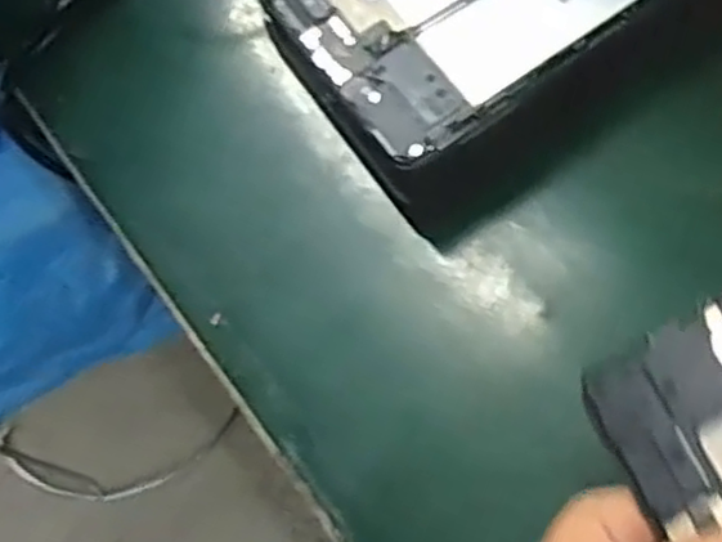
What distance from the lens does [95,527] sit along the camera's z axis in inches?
51.64

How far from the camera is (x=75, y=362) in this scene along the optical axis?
33.90 inches

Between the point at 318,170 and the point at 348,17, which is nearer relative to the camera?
the point at 348,17

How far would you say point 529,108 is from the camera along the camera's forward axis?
41.7 cm

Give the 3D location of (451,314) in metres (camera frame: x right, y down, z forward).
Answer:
(0.046, 0.021, 0.415)

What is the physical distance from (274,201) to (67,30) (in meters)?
0.17

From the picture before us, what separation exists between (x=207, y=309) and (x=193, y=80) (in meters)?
0.15

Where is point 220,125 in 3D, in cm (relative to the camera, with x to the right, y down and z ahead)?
(-7.3, -8.3, 51.0)

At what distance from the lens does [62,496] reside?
1.32m

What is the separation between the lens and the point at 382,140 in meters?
0.40

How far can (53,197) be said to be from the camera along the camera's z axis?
714mm

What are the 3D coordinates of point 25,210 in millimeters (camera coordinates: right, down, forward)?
(-234, -47, 711)

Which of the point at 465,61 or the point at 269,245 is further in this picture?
the point at 269,245

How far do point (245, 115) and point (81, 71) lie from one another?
0.10 m

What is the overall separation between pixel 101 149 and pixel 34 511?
95.2 centimetres

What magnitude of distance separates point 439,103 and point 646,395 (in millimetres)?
188

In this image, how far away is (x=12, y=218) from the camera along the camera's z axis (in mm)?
711

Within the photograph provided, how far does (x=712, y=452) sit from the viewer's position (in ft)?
0.84

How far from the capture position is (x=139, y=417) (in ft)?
4.51

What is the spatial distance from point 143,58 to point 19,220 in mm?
232
